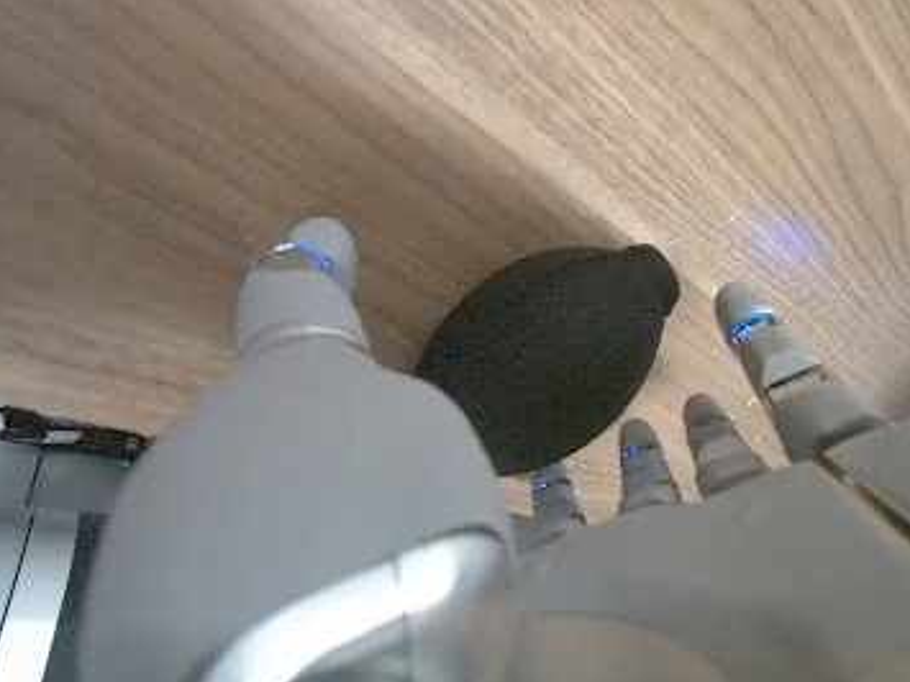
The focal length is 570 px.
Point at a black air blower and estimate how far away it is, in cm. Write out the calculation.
Location: (544, 360)
Opposite edges: (500, 270), (623, 411)
Size in pixels = sqrt((623 - 500)**2 + (411 - 270)**2) = 187 px
Actual size ~ 5.1 cm
Depth = focal length * actual size / size in pixels = 570 * 5.1 / 187 = 15.5 cm
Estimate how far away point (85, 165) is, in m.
0.121
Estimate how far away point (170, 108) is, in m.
0.125
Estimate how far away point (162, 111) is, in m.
0.124
